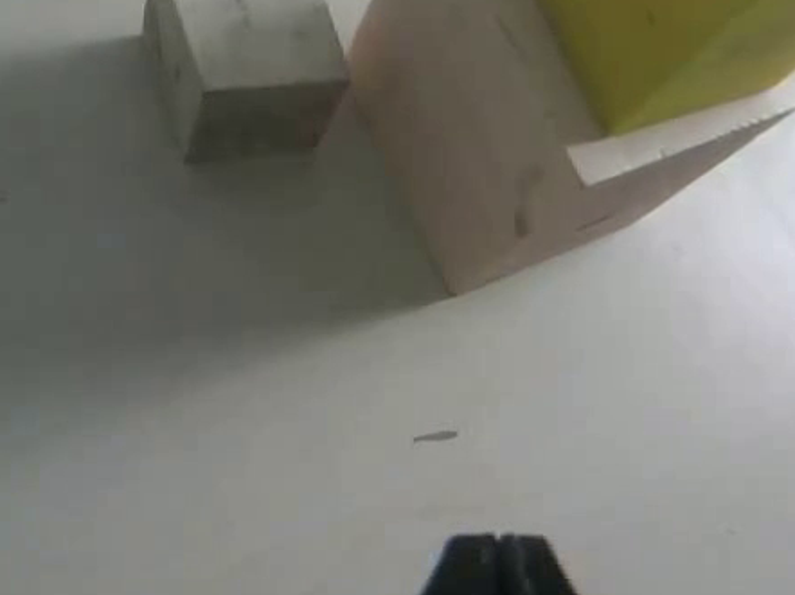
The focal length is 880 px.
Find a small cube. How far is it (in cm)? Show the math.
Position in the image: (245, 63)
Endpoints: (159, 69), (346, 69)
Apparent size = 346 - 159 = 187 px
Real size: about 5.0 cm
Depth = focal length * real size / apparent size = 880 * 5.0 / 187 = 23.5 cm
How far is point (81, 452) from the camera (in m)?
0.215
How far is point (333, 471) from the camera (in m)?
0.239
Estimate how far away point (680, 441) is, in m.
0.291
